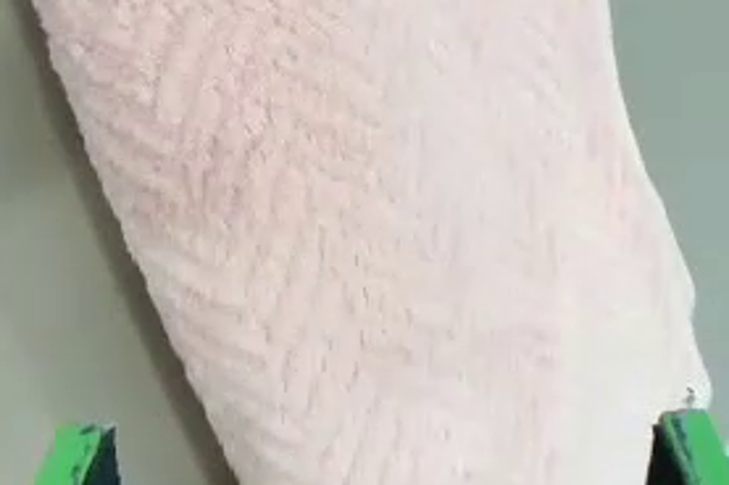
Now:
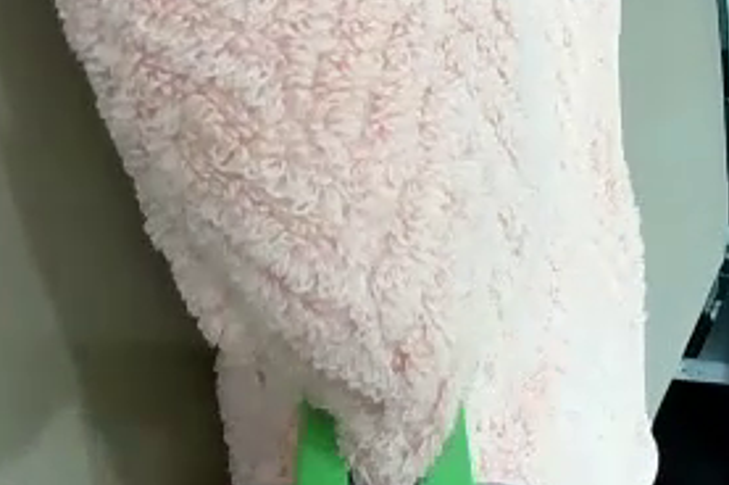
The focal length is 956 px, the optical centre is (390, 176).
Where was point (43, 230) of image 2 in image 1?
hidden
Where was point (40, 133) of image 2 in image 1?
hidden
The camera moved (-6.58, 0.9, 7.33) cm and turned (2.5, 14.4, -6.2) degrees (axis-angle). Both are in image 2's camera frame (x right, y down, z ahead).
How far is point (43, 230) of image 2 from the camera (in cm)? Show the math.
In image 1: hidden, so can't triangulate
Depth by eye ~ 15.5 cm
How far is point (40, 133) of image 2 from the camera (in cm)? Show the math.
In image 1: hidden, so can't triangulate
Depth by eye ~ 15.4 cm
